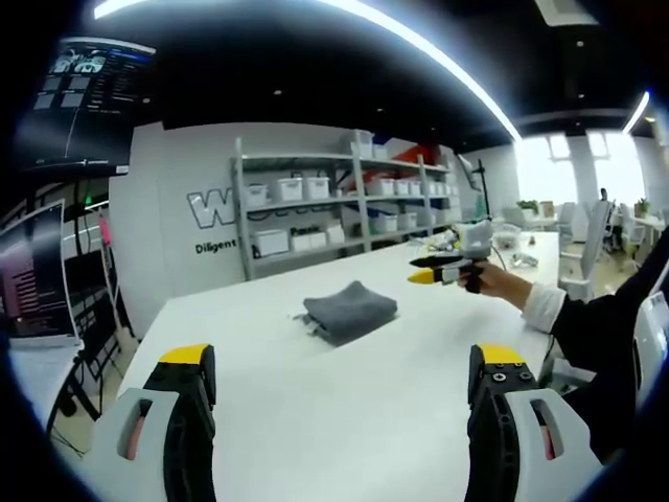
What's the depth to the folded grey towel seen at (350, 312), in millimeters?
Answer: approximately 472 millimeters
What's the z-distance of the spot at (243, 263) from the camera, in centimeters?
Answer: approximately 263.2 centimeters
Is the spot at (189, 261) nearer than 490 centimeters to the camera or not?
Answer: yes
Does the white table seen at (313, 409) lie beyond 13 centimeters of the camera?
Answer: yes
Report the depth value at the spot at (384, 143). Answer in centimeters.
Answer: approximately 398.4 centimeters
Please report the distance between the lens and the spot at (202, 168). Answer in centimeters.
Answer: approximately 226.6 centimeters
